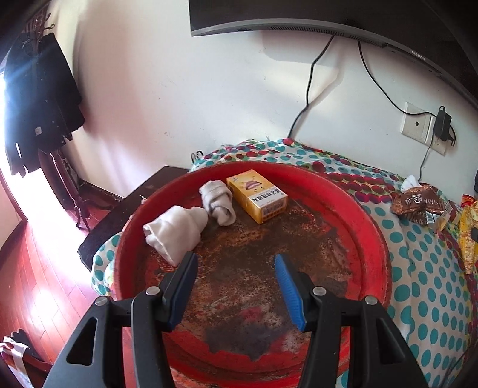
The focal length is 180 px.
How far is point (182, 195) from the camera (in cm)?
28.6
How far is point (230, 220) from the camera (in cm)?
24.6
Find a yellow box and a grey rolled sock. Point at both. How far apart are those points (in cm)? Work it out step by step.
Yellow box: pixel (257, 195), depth ≈ 24.9 cm
Grey rolled sock: pixel (217, 201), depth ≈ 23.7 cm
Difference across the image ≈ 5.4 cm
Depth difference = 24.9 - 23.7 = 1.2 cm
Straight-line distance = sqrt(difference across the image^2 + depth difference^2) = sqrt(5.4^2 + 1.2^2) = 5.5 cm
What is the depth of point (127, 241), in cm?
18.9
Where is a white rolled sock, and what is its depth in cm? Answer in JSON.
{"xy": [176, 231], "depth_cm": 18.9}
